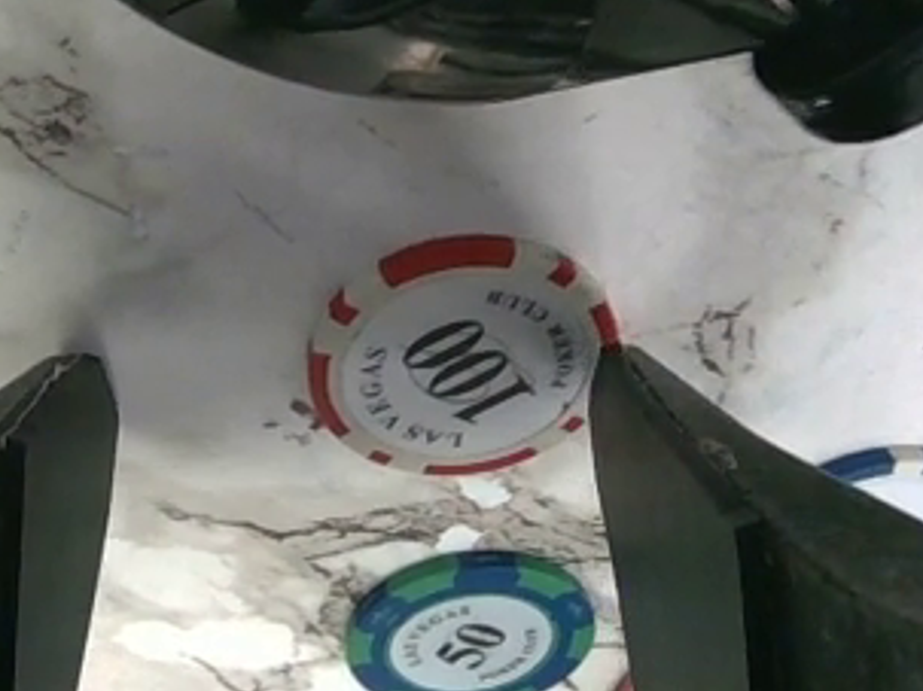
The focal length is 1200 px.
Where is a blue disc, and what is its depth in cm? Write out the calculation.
Pixel: (479, 628)
Endpoints: (348, 631), (592, 631)
Size in pixels = 592 − 348 = 244 px
Physical size ≈ 3.9 cm
Distance from the camera = focal length × physical size ÷ size in pixels = 1200 × 3.9 ÷ 244 = 19.2 cm
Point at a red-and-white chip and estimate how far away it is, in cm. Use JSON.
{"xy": [452, 360], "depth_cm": 15.4}
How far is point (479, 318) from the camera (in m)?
0.150
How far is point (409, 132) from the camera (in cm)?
13.4
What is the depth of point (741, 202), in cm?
14.5
